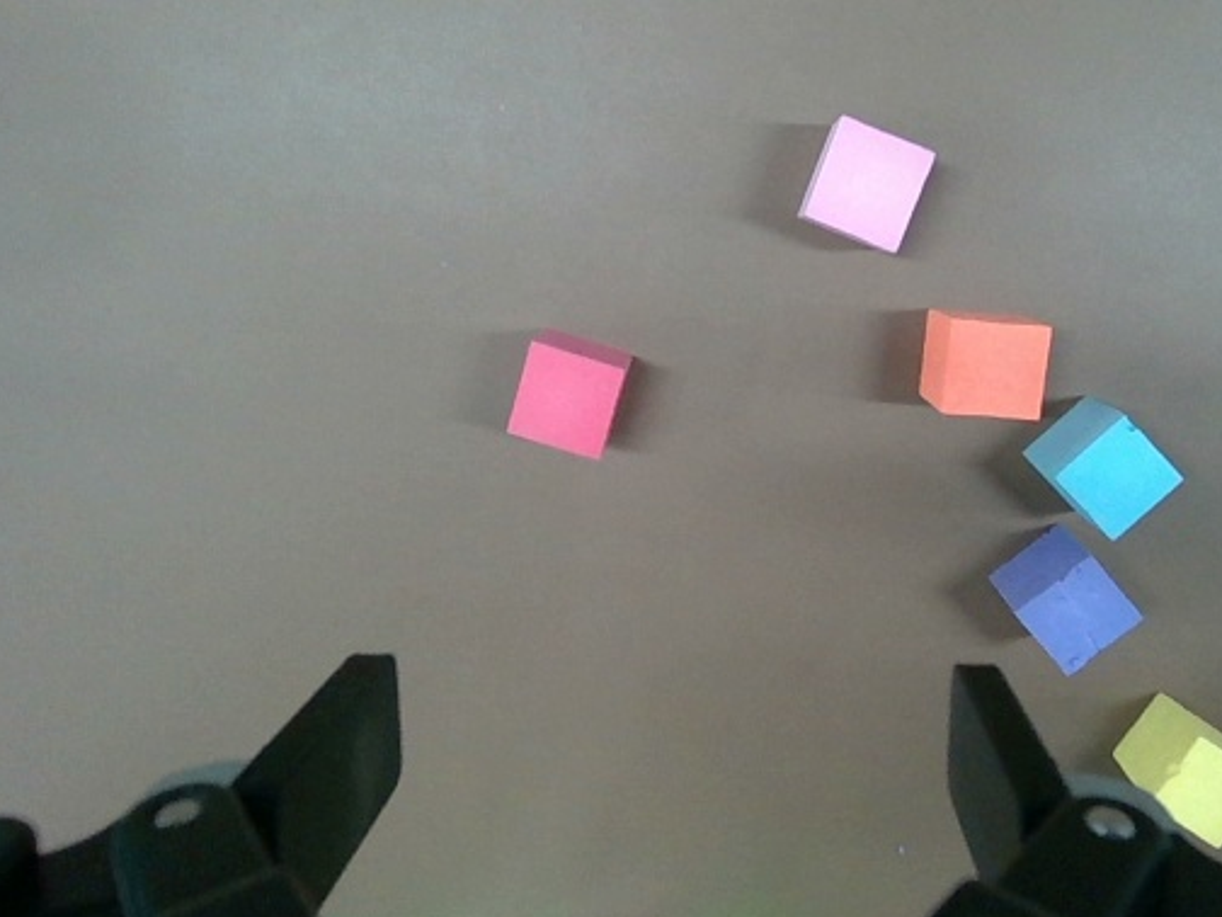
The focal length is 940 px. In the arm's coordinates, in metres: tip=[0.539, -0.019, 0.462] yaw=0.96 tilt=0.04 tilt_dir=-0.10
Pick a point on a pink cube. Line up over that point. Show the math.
Pink cube: at (573, 377)
Going straight down, the gripper lands at: (706, 365)
Offset right in the image ≈ -0.079 m
Offset up in the image ≈ 0.002 m
Image right, in the arm's axes = (cos(yaw), sin(yaw)) = (cos(0.96), sin(0.96)) = (0.574, 0.819)
Image up, in the arm's axes = (-sin(yaw), cos(yaw)) = (-0.819, 0.574)
Move = offset right · image right + offset up · image up = -0.079 · (0.574, 0.819) + 0.002 · (-0.819, 0.574) = (-0.047, -0.064) m
New position = tip + move = (0.539, -0.019) + (-0.047, -0.064) = (0.492, -0.083) m
Distance to move = √((-0.047)² + (-0.064)²) = 0.079 m
Already lined up (within 0.02 m)? 0.079 ≥ 0.02, so no
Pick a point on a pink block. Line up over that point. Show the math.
Pink block: at (869, 175)
Going straight down, the gripper lands at: (706, 365)
Offset right in the image ≈ 0.099 m
Offset up in the image ≈ 0.118 m
Image right, in the arm's axes = (cos(yaw), sin(yaw)) = (cos(0.96), sin(0.96)) = (0.574, 0.819)
Image up, in the arm's axes = (-sin(yaw), cos(yaw)) = (-0.819, 0.574)
Move = offset right · image right + offset up · image up = 0.099 · (0.574, 0.819) + 0.118 · (-0.819, 0.574) = (-0.040, 0.149) m
New position = tip + move = (0.539, -0.019) + (-0.040, 0.149) = (0.499, 0.130) m
Distance to move = √((-0.040)² + 0.149²) = 0.154 m
Already lined up (within 0.02 m)? 0.154 ≥ 0.02, so no
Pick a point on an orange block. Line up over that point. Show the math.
Orange block: at (983, 360)
Going straight down, the gripper lands at: (706, 365)
Offset right in the image ≈ 0.169 m
Offset up in the image ≈ 0.007 m
Image right, in the arm's axes = (cos(yaw), sin(yaw)) = (cos(0.96), sin(0.96)) = (0.574, 0.819)
Image up, in the arm's axes = (-sin(yaw), cos(yaw)) = (-0.819, 0.574)
Move = offset right · image right + offset up · image up = 0.169 · (0.574, 0.819) + 0.007 · (-0.819, 0.574) = (0.091, 0.142) m
New position = tip + move = (0.539, -0.019) + (0.091, 0.142) = (0.630, 0.123) m
Distance to move = √(0.091² + 0.142²) = 0.169 m
Already lined up (within 0.02 m)? 0.169 ≥ 0.02, so no
